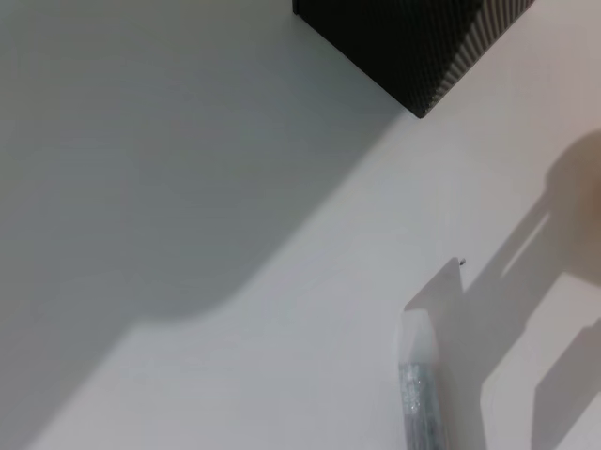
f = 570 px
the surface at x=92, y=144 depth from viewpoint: 0.22 meters
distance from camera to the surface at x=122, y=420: 0.20 meters
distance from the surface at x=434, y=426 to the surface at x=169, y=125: 0.15 meters
